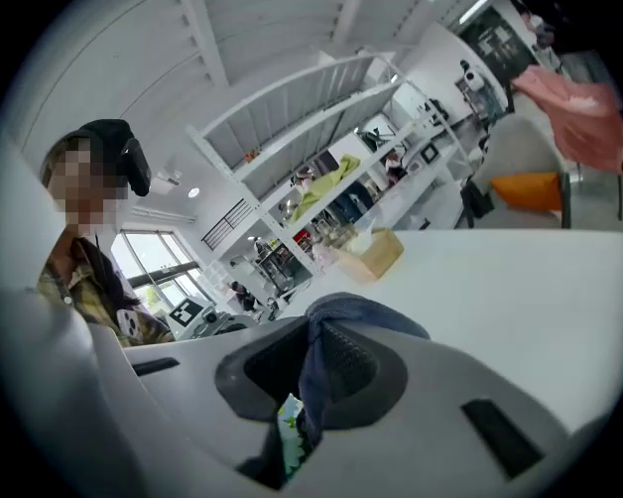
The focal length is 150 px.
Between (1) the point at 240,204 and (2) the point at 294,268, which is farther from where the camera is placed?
(1) the point at 240,204

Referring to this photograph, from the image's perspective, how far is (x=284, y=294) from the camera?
2.25 metres

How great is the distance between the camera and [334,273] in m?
0.62

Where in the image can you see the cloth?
(361,313)

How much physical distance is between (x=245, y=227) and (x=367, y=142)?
19.770 ft

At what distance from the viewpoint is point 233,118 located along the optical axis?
2.424 feet

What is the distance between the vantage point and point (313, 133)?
94.2cm

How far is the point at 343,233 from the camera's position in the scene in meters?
1.05

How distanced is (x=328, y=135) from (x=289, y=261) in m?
2.69

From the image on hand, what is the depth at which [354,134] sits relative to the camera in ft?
10.84

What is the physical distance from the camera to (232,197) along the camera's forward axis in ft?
20.73

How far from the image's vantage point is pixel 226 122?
72.6 centimetres

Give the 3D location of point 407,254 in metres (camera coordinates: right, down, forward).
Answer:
(0.248, 0.015, 0.348)

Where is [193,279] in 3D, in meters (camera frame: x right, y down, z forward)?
(-4.333, 1.133, 4.674)

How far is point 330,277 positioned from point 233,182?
0.71 m

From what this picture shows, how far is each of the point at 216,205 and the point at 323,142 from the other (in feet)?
22.35

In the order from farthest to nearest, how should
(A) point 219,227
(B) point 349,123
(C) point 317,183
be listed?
(A) point 219,227 → (B) point 349,123 → (C) point 317,183
